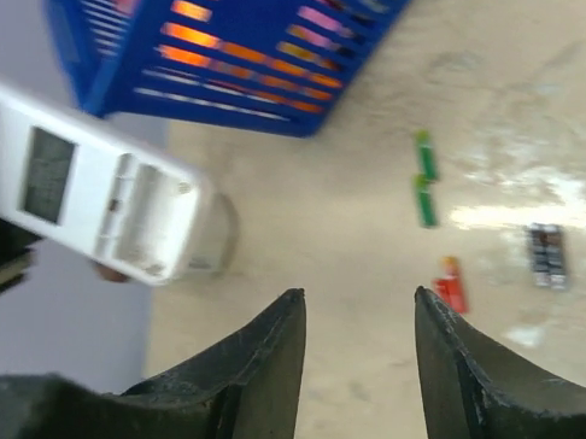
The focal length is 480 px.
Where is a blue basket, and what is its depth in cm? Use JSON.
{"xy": [245, 36], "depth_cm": 34.4}
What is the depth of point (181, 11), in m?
0.307
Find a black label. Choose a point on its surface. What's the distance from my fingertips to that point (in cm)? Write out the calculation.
Where the fingertips would meet: pixel (358, 299), depth ≈ 14.9 cm
Black label: pixel (52, 153), depth ≈ 17.6 cm
Ahead = object depth - fingertip depth = 17.6 - 14.9 = 2.7 cm
Right of the fingertips ≈ -11.5 cm
Down from the fingertips ≈ -5.1 cm
Distance = √(ahead² + right² + down²) = √(2.7² + (-11.5)² + (-5.1)²) = 12.9 cm
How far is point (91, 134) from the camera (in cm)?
17.3
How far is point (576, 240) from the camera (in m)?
0.302
